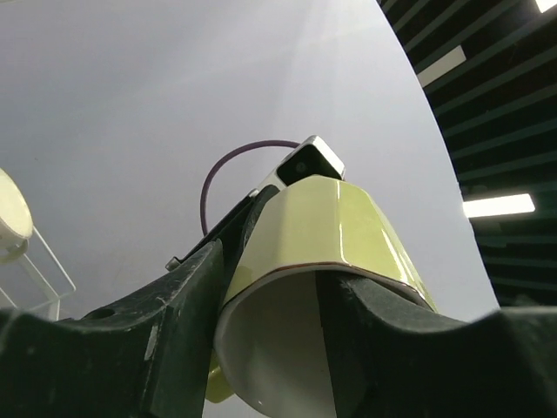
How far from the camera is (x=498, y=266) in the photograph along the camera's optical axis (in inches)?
81.89

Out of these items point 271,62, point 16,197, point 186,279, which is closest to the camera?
point 186,279

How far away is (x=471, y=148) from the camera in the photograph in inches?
71.09

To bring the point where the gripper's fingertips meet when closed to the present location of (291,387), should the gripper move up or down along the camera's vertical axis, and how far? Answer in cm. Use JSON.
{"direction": "down", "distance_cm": 5.5}

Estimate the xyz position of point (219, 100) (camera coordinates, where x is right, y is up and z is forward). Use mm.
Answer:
(-107, 225, 694)

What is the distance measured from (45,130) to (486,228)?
2222 mm

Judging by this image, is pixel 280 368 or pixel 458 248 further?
pixel 458 248

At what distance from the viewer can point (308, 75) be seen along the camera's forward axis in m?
0.742

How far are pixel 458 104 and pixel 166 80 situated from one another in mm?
1605

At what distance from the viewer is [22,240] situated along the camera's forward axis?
1.313 feet

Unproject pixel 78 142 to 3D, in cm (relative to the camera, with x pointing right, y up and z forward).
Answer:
(-35.8, 12.7, 62.6)

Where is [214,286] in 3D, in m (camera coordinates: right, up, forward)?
(-0.022, -0.029, 0.132)

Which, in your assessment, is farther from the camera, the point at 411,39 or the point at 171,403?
the point at 411,39

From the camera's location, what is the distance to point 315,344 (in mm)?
152

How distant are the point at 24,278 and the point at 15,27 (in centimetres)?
46.2

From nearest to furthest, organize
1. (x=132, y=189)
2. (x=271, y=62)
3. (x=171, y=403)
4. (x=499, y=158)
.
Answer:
(x=171, y=403)
(x=132, y=189)
(x=271, y=62)
(x=499, y=158)

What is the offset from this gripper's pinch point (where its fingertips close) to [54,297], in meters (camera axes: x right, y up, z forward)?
(-0.346, -0.118, 0.389)

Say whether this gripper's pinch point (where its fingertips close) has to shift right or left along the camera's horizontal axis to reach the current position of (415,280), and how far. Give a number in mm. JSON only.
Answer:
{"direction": "right", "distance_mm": 48}

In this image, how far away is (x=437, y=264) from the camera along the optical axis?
2.509 ft

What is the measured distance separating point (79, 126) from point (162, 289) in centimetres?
65.3

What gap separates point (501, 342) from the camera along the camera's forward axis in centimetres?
3.4

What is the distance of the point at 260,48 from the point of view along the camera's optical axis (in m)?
0.726

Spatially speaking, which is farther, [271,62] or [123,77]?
[271,62]

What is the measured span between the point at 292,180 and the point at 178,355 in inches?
7.88

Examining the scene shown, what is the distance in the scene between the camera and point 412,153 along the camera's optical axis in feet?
2.552

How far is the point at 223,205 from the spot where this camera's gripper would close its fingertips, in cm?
53.1

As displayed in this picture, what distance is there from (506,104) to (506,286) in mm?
1181
